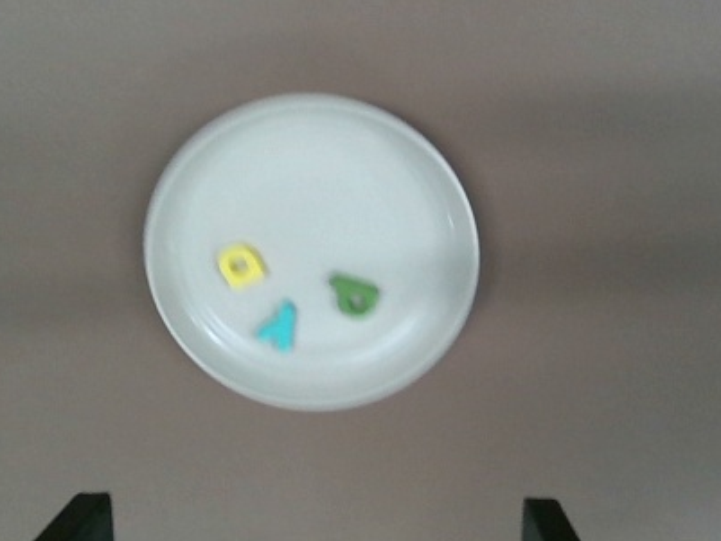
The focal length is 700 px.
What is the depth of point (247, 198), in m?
0.420
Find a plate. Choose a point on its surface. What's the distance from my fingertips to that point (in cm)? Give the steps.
Where the fingertips would meet: pixel (323, 513), depth ≈ 16.4 cm
Plate: pixel (315, 256), depth ≈ 43.5 cm
Ahead = object depth - fingertip depth = 43.5 - 16.4 = 27.1 cm
Right of the fingertips ≈ -2.3 cm
Down from the fingertips ≈ -6.2 cm
Total distance = √(ahead² + right² + down²) = √(27.1² + (-2.3)² + (-6.2)²) = 27.9 cm
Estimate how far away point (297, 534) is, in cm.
51.9
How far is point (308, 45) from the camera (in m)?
0.393
